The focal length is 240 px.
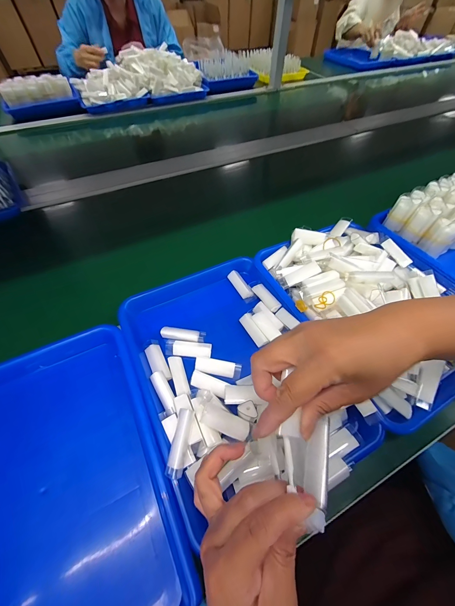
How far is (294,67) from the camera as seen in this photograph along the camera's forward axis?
108.5 cm

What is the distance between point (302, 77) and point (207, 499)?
1.53 m

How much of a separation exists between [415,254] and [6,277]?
109.6 cm

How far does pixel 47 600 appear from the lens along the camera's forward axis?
0.981ft

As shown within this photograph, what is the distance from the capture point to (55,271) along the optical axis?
36.44 inches

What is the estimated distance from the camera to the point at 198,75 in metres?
0.96

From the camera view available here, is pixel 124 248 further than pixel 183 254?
No

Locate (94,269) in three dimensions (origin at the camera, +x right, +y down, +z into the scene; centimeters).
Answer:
(-57.3, -14.5, 104.9)

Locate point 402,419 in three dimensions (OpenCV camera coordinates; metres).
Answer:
(0.207, 0.138, 0.290)

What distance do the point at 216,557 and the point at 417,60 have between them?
1.94 meters

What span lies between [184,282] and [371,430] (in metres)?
0.34

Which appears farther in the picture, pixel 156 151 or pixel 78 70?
pixel 156 151

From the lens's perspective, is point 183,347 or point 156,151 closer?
point 183,347

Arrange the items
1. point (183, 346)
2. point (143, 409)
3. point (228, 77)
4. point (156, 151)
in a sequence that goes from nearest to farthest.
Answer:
point (143, 409)
point (183, 346)
point (228, 77)
point (156, 151)

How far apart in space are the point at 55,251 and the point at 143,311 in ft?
2.50

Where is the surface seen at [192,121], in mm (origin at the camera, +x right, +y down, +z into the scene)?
(-150, -782, 1049)

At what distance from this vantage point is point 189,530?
23.4cm

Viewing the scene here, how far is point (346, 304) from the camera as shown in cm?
33.4

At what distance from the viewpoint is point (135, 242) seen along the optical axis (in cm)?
117.5

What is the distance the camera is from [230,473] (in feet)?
0.91

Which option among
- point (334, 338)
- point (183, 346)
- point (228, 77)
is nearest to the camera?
point (334, 338)

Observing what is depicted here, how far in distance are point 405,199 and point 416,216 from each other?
0.04 m

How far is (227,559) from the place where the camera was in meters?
0.15
